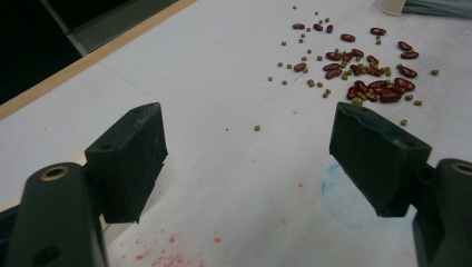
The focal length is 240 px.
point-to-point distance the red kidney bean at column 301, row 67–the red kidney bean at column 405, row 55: 99 mm
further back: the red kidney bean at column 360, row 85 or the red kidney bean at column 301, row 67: The red kidney bean at column 301, row 67
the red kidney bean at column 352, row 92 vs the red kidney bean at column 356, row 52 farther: The red kidney bean at column 356, row 52
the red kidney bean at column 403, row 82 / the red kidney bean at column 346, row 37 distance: 91 mm
